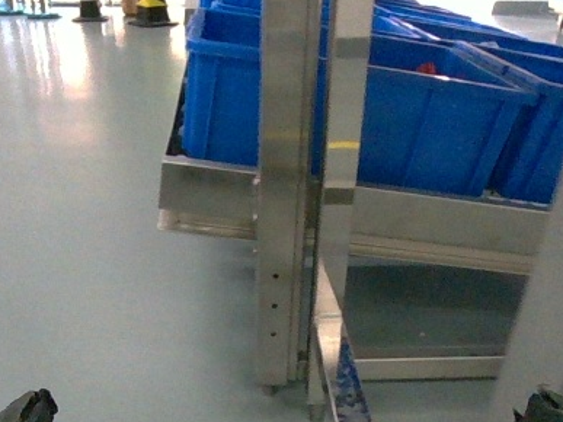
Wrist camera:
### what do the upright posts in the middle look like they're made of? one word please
metal

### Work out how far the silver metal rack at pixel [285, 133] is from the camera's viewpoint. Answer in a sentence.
Relative to the camera, the silver metal rack at pixel [285, 133] sits at a depth of 71.3 centimeters.

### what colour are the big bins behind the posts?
bright blue

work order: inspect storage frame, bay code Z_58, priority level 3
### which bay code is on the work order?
Z_58

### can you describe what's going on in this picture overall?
it's a low view across a smooth, shiny floor in what looks like a warehouse or work area. a metal frame with upright posts stands in front, with a row of plastic bins running back behind it. a couple of dark and yellow objects sit on the floor far off in the background.

